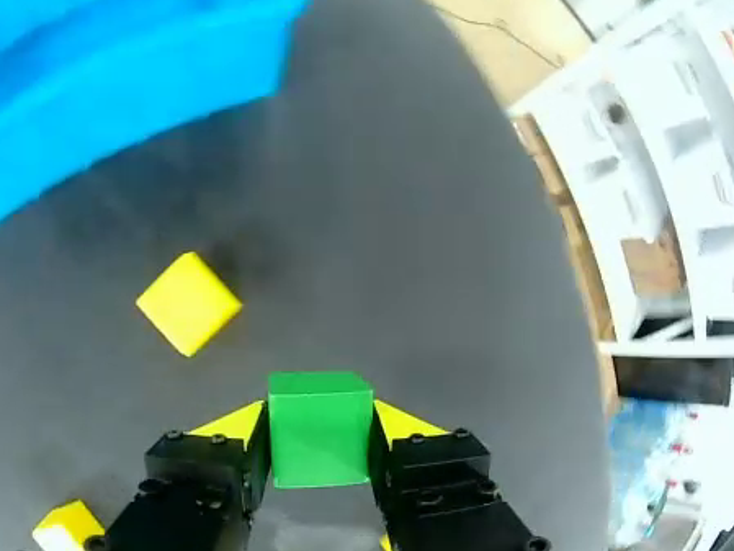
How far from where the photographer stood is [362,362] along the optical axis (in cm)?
16.8

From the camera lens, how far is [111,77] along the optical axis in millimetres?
88

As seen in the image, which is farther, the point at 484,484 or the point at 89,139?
the point at 89,139

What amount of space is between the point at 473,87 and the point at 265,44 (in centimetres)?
15.2

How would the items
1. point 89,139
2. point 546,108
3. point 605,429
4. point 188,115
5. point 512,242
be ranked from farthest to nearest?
point 546,108 > point 605,429 > point 512,242 > point 188,115 > point 89,139

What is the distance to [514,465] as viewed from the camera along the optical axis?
0.634ft

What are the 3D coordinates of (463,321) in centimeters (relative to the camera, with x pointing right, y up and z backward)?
(5.4, -2.5, -18.8)

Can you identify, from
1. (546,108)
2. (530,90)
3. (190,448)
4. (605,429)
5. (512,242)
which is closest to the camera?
(190,448)

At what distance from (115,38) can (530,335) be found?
0.33m

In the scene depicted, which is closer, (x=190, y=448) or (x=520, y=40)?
(x=190, y=448)

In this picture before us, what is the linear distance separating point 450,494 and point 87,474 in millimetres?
179

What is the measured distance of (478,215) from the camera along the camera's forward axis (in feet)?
0.65

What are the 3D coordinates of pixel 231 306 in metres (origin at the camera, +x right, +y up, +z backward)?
(-0.053, -0.012, -0.128)

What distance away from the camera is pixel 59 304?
0.12 metres

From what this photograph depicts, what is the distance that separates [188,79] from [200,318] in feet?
0.34

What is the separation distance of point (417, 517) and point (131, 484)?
0.503ft

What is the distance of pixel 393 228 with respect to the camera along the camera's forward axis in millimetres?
180

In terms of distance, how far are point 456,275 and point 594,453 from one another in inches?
8.58

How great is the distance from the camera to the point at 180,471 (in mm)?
67

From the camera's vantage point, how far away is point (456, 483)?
0.08 meters

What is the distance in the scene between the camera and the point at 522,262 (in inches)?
8.09

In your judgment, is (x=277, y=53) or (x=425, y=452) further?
(x=277, y=53)

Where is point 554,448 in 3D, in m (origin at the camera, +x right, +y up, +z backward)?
(0.144, -0.126, -0.206)
